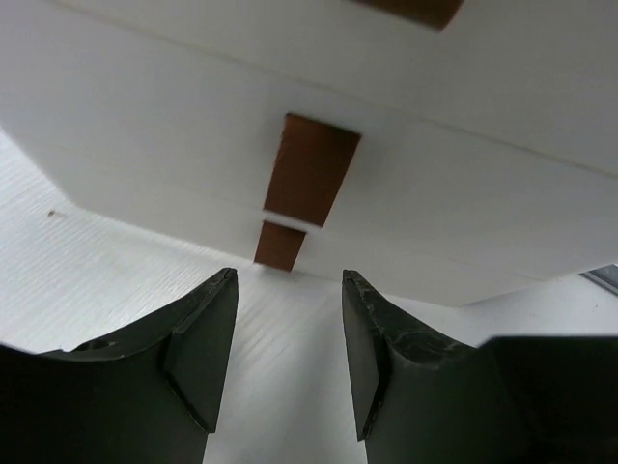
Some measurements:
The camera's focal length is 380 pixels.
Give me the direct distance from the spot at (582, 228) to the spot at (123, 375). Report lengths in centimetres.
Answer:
14.0cm
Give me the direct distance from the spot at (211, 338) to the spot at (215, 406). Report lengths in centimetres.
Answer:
2.4cm
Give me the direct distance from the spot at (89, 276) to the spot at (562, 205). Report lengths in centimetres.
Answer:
21.7cm
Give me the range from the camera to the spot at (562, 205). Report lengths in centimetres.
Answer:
11.5cm
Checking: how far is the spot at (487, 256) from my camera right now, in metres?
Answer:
0.159m
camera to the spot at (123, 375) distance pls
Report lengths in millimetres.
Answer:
57mm
